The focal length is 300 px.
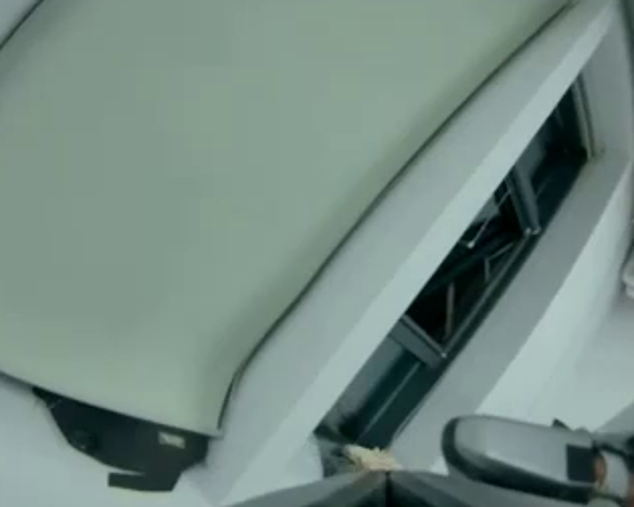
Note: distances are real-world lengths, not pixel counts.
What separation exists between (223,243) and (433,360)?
3.211ft

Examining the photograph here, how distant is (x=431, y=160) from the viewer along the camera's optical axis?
2.309ft

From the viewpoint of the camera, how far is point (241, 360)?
65.2 centimetres

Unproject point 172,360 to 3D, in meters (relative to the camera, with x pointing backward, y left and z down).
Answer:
(-0.561, 0.291, 0.199)

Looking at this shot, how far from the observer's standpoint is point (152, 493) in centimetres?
46.6

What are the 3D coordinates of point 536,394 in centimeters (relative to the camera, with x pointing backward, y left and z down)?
(-128.0, -120.4, 74.7)

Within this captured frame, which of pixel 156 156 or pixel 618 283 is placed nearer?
pixel 156 156

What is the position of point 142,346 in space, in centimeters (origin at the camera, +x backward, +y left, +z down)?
(-52.4, 33.0, 15.8)

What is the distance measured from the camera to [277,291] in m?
0.646

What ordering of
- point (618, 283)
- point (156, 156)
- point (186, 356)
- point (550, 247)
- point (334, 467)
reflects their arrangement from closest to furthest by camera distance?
point (156, 156) < point (186, 356) < point (334, 467) < point (550, 247) < point (618, 283)

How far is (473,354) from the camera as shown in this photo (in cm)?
108.5

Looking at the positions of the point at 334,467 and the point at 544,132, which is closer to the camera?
the point at 334,467

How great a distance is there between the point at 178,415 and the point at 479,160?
84.1cm

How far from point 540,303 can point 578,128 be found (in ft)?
3.125

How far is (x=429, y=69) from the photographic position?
2.142 feet

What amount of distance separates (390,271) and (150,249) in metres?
0.429

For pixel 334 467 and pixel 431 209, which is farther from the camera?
pixel 334 467

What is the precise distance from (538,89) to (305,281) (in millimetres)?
735

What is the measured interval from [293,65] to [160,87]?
0.224 m

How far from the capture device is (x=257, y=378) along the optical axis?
0.663m

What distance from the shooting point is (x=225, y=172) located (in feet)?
1.737

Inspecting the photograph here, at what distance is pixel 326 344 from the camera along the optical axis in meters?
0.575

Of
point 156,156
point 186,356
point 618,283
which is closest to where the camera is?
point 156,156
